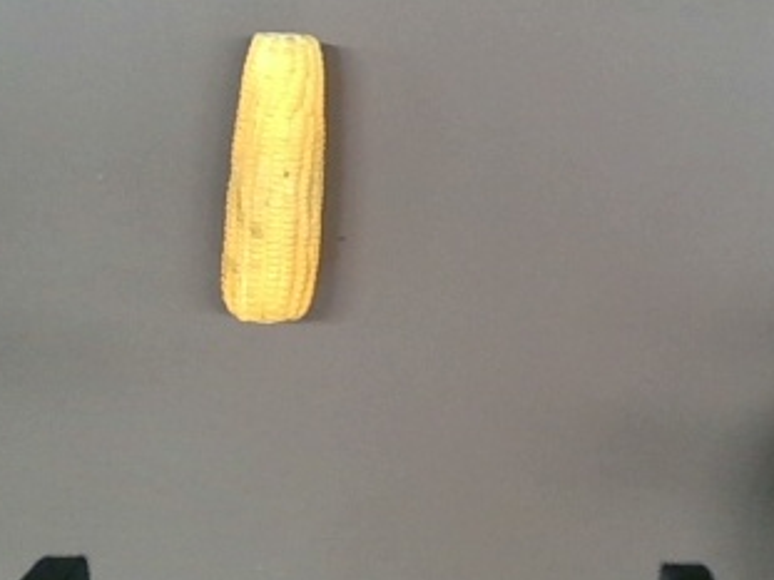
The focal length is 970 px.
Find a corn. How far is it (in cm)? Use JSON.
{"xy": [277, 212], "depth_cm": 49.8}
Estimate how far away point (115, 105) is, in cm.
53.7
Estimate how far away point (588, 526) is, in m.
0.579
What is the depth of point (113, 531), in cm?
58.8
